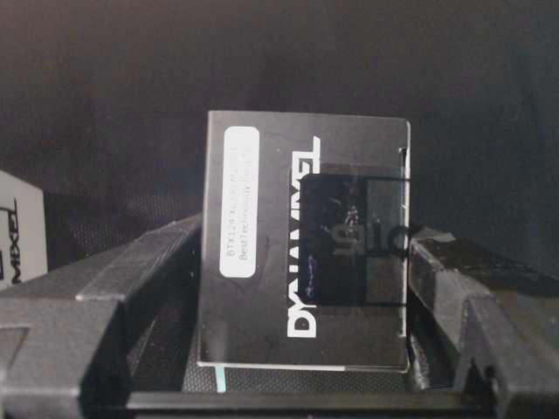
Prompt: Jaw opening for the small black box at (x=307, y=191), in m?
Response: 0.048 m

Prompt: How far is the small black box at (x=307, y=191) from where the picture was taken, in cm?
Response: 13.5 cm

